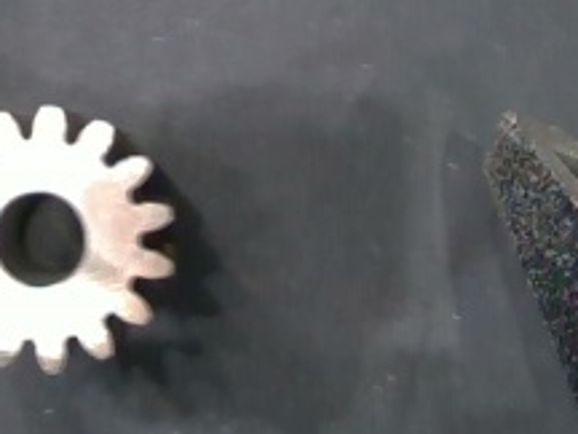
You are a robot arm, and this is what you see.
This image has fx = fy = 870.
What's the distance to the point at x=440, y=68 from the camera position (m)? 0.162 m
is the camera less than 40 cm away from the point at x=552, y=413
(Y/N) Y
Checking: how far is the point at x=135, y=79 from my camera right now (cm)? 15.5 cm
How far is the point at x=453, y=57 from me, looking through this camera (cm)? 16.2 cm
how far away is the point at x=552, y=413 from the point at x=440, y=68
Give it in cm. 6.4 cm
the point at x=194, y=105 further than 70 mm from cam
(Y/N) Y
